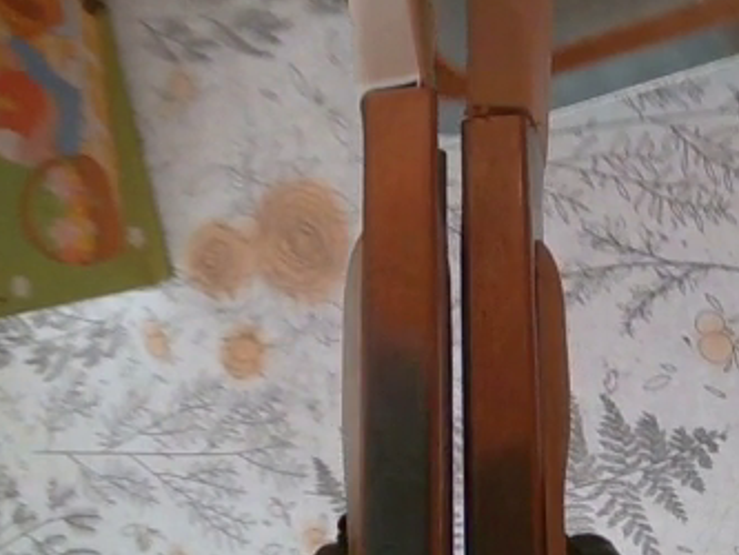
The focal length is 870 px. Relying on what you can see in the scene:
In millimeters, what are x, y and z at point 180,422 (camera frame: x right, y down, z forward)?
(-79, 61, 372)

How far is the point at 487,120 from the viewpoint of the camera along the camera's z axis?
84mm

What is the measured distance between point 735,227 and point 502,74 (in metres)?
0.188

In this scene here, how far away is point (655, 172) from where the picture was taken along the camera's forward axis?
25.7 centimetres

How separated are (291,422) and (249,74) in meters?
0.134

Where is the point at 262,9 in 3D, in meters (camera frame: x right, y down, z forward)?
(-0.038, -0.096, 0.317)

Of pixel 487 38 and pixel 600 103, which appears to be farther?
pixel 600 103

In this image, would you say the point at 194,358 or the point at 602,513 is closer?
the point at 602,513

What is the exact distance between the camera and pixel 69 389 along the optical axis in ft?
1.320

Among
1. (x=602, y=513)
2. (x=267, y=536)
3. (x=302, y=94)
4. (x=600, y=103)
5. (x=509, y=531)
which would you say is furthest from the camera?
(x=267, y=536)

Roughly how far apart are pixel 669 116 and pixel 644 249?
4.1 centimetres

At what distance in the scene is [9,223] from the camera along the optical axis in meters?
0.298

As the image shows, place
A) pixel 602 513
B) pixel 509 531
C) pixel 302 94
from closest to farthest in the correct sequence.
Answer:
pixel 509 531 → pixel 602 513 → pixel 302 94

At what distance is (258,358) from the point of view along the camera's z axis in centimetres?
34.5

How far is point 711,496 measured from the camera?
26.4 centimetres

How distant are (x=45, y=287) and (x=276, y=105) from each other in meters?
0.103

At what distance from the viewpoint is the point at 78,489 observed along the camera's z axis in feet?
1.351

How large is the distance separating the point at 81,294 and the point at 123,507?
12.5 cm

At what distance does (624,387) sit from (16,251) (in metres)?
0.207

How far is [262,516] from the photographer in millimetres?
359

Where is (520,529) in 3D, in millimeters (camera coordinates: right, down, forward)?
(14, 23, 77)

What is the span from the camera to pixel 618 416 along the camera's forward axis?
276 mm

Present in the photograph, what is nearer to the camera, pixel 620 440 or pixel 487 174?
pixel 487 174
